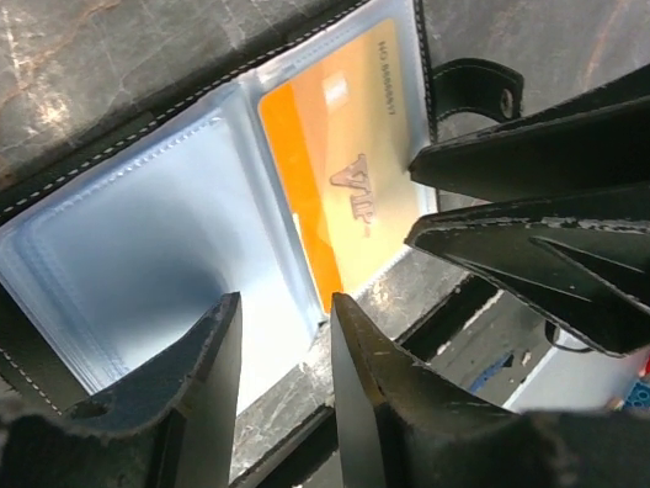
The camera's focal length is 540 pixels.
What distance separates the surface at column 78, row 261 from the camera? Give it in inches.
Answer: 4.5in
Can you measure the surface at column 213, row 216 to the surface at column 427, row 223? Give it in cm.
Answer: 6.7cm
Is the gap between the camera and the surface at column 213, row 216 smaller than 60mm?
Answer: no
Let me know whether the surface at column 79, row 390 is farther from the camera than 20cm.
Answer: no
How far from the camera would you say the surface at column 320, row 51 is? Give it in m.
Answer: 0.144m
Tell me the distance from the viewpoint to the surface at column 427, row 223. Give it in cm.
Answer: 16.7cm
